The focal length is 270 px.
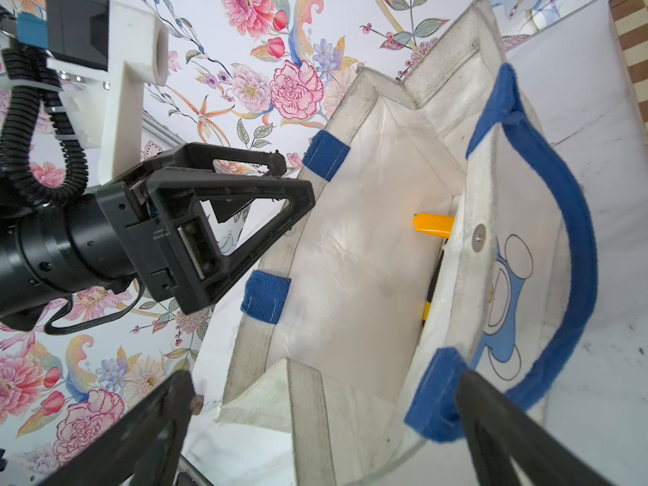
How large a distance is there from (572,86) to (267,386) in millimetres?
485

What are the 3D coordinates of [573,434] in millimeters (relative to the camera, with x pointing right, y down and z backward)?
(210, 150, -236)

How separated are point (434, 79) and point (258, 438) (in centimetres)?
55.4

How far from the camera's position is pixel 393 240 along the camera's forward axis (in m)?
0.347

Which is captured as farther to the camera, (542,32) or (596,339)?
(542,32)

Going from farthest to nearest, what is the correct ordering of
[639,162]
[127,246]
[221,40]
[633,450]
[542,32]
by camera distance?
[221,40] → [542,32] → [639,162] → [633,450] → [127,246]

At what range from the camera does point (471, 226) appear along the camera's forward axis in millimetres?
148

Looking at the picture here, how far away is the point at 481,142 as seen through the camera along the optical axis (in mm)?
152

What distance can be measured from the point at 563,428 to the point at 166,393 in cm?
31.6

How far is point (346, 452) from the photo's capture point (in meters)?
0.162

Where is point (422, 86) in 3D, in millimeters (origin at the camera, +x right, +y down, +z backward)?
(75, -112, -205)

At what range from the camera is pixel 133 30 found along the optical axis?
0.127 m

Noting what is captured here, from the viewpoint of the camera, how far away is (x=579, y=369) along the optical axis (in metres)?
0.247

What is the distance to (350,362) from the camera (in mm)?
275

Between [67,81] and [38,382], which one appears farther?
[38,382]

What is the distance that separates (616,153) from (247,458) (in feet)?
2.142

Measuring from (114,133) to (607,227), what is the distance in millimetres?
413

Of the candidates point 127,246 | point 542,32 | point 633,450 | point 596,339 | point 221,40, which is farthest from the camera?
point 221,40

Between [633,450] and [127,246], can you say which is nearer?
[127,246]

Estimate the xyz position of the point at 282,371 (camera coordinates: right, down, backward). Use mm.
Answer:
(-25, 72, -167)

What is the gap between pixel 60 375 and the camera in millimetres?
631

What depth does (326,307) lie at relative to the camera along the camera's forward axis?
0.268 meters

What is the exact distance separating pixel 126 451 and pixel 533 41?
0.617 meters
